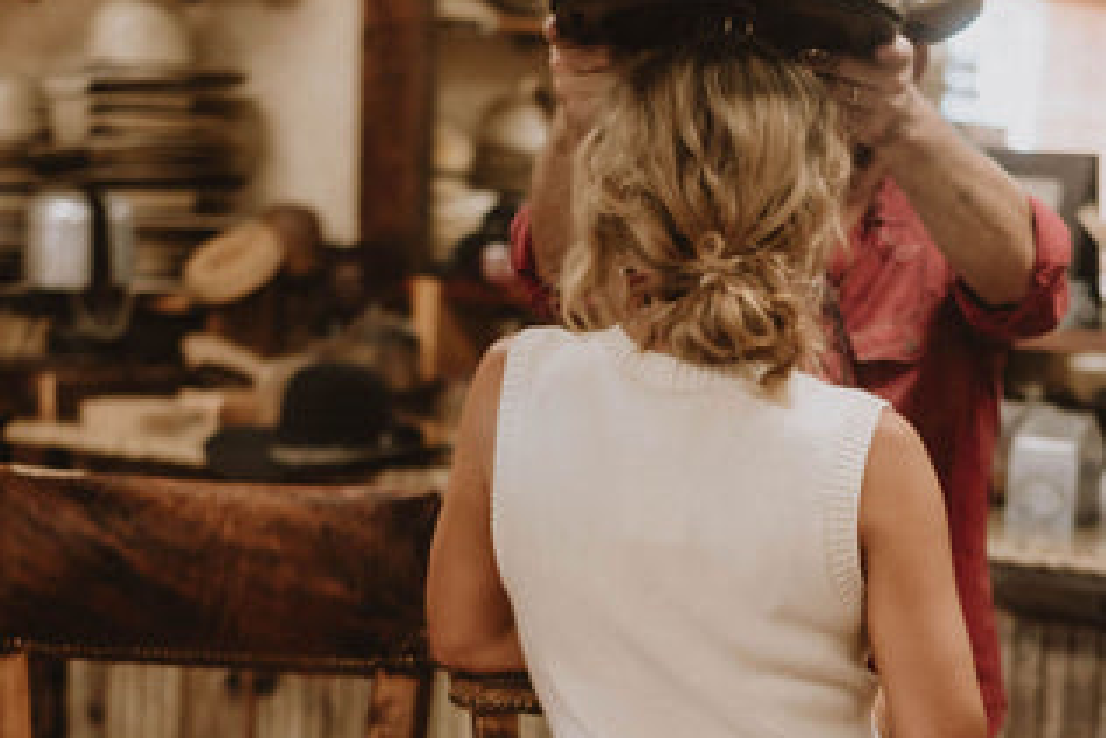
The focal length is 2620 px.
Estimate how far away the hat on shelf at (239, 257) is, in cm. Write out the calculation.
Edges: (185, 294), (279, 235)
True size: about 19.7 cm
Size in the image = sqrt((279 - 185)^2 + (294 - 235)^2) = 111 px
Depth = focal length * true size / size in the image = 2620 * 19.7 / 111 = 465.0 cm
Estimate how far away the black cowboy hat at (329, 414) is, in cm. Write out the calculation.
Edges: (206, 447), (421, 431)
True size: about 32.3 cm
Size in the image = sqrt((421 - 206)^2 + (447 - 431)^2) = 216 px
Depth = focal length * true size / size in the image = 2620 * 32.3 / 216 = 391.8 cm
